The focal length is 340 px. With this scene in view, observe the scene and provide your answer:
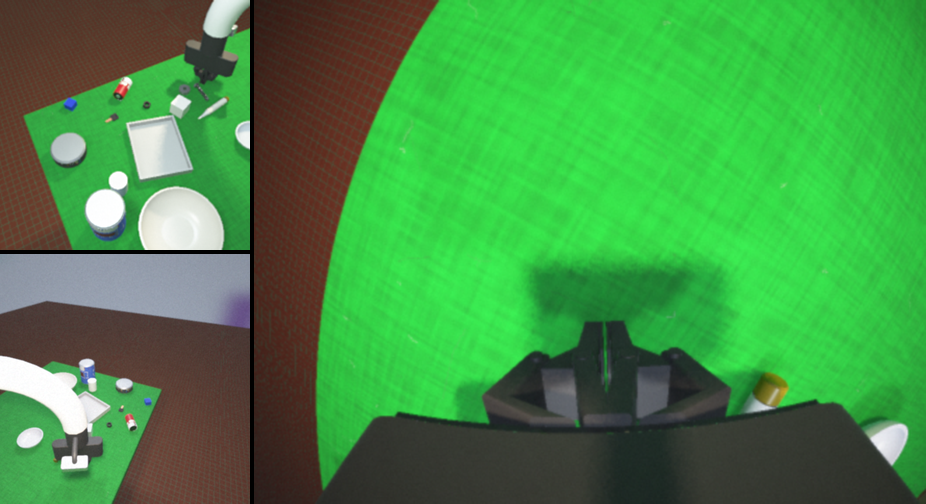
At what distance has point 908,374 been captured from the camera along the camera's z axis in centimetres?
15.4

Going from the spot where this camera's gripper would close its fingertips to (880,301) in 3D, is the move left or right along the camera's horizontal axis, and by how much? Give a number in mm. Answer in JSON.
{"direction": "right", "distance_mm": 155}

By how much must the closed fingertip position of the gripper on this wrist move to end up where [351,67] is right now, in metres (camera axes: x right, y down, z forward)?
(-0.841, -0.664, 0.715)

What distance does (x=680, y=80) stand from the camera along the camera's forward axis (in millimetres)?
115

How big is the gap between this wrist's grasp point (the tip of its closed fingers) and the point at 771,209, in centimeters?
9.0

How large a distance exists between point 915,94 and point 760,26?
4.25 inches

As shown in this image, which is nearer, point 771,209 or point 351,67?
point 771,209

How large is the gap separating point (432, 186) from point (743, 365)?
16.0 centimetres

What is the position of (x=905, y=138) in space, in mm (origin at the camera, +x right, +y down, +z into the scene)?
(166, -61, 117)

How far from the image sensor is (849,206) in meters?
0.126

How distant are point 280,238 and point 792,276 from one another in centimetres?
161.9

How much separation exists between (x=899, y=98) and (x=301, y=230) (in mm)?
1546

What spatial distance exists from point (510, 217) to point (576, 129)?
0.041 meters

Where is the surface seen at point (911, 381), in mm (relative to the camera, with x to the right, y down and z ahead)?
(235, 97, 156)

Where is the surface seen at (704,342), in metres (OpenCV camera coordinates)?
(0.050, 0.040, 0.141)

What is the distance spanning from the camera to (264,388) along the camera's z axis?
3.902ft

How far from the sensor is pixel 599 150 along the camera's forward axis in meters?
0.122

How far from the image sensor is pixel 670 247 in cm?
13.1

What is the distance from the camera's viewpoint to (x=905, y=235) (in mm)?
130

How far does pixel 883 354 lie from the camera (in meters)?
0.148

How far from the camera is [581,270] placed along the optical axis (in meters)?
0.133

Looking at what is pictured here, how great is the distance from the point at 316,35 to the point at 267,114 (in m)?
0.384
